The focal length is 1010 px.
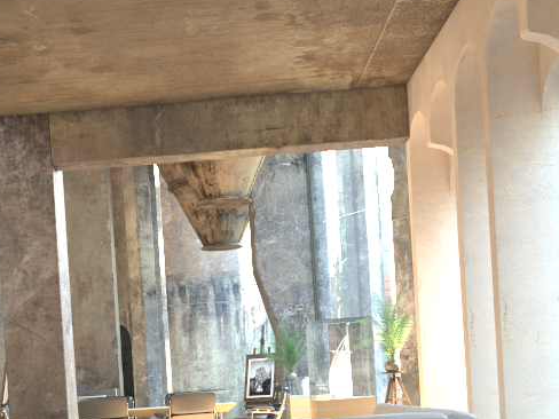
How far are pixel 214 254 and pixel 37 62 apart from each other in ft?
49.7

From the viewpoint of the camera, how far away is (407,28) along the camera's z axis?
361 inches

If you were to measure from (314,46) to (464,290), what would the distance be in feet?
8.32

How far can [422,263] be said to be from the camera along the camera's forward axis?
1057 cm

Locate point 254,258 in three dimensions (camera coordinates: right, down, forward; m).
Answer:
(-0.41, 0.80, 16.98)

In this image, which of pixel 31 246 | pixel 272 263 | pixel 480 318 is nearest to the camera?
pixel 480 318

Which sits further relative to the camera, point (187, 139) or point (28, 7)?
point (187, 139)

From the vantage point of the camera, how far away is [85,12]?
8.05 meters

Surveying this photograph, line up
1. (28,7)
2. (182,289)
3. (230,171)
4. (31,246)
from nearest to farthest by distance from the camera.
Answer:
(28,7), (31,246), (230,171), (182,289)

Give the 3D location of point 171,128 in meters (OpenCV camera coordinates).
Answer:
(-1.11, -0.81, 10.61)

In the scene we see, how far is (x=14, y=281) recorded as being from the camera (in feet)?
33.6

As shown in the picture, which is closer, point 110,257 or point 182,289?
point 110,257

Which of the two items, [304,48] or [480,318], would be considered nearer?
[480,318]

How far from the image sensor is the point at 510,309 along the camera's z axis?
25.0 ft

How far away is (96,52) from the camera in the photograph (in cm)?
894

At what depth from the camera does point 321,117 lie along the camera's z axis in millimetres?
10720

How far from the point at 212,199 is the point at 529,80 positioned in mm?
7647

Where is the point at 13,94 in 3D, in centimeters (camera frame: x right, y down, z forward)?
(-256, -110, 986)

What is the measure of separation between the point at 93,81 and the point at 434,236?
3.74m

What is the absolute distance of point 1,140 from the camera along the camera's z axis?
34.4ft

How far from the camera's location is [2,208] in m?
10.4

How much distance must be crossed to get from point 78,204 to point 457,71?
9.96m

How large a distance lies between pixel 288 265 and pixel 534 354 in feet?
31.3
